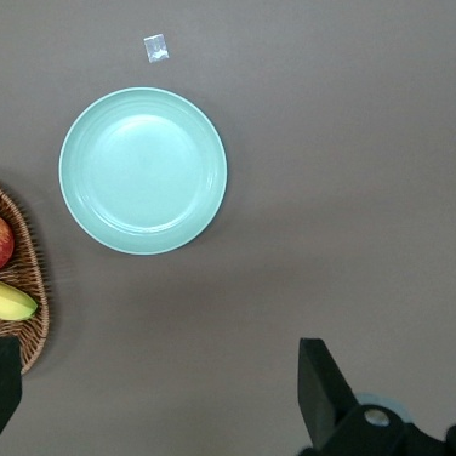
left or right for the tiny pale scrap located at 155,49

left

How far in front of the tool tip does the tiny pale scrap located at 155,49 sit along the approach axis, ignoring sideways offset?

approximately 41.4 centimetres

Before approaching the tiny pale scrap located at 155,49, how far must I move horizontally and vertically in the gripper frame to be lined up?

left by 3.2 centimetres, up by 17.1 centimetres

